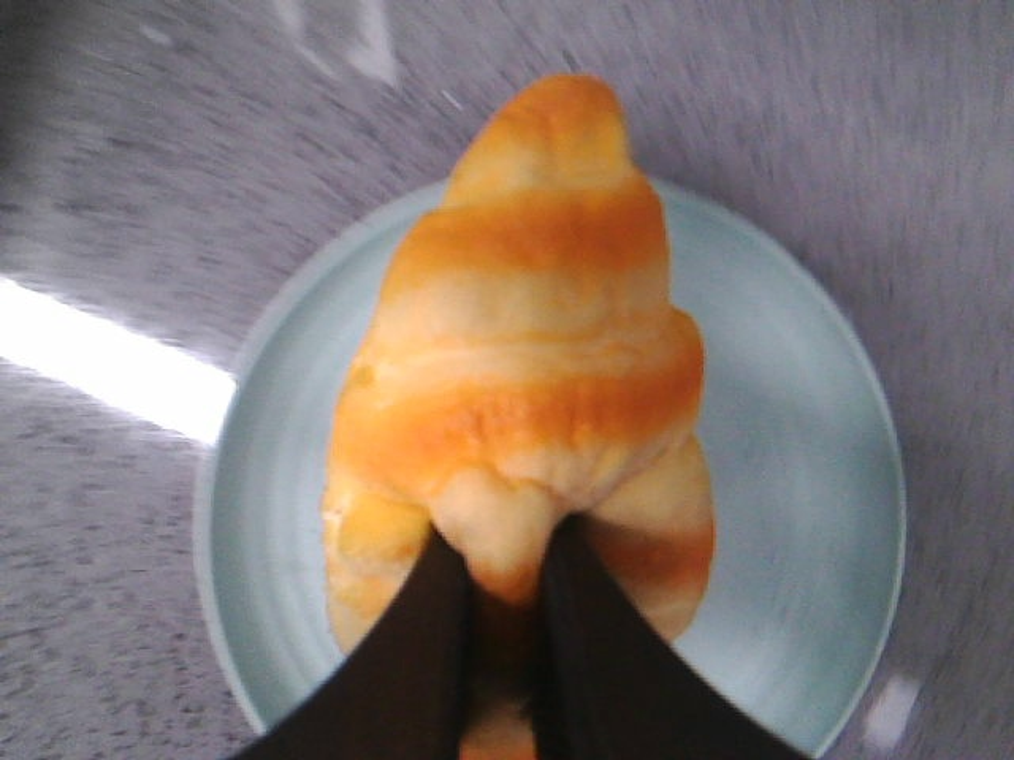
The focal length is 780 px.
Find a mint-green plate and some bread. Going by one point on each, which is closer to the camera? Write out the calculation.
Mint-green plate: pixel (786, 634), depth ≈ 25.4 cm
Bread: pixel (523, 388), depth ≈ 11.1 cm
Compare the depths: 11.1 < 25.4
Closer to the camera: bread
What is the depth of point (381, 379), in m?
0.119
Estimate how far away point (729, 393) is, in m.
0.249
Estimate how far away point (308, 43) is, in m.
0.238
